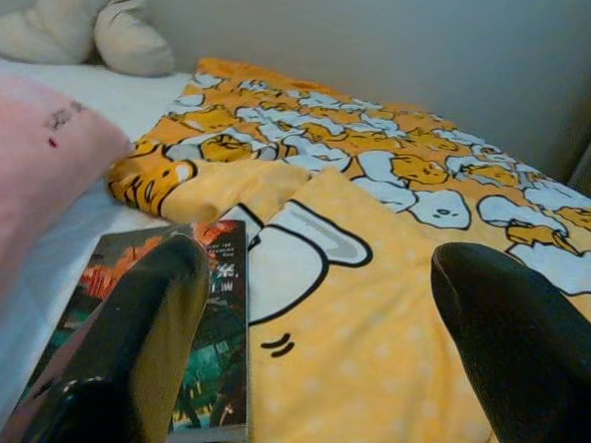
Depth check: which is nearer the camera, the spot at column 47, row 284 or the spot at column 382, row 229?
The spot at column 47, row 284
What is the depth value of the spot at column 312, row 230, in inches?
15 inches
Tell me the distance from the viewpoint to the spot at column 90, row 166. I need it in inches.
16 inches
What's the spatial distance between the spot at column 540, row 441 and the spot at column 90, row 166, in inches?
16 inches
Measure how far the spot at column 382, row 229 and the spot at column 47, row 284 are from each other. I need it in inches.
12 inches
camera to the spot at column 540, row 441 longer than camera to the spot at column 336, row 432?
No
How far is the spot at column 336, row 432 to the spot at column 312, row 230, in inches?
7 inches
